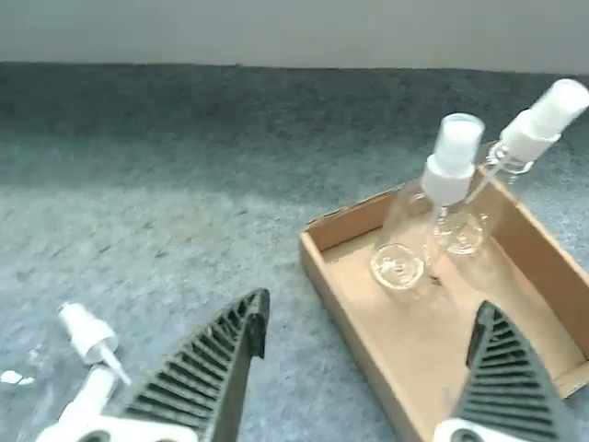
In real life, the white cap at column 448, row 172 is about 48 mm long.
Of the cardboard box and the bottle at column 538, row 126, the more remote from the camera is the cardboard box.
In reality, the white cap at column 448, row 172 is 21 mm wide.
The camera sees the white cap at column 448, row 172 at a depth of 202 mm.
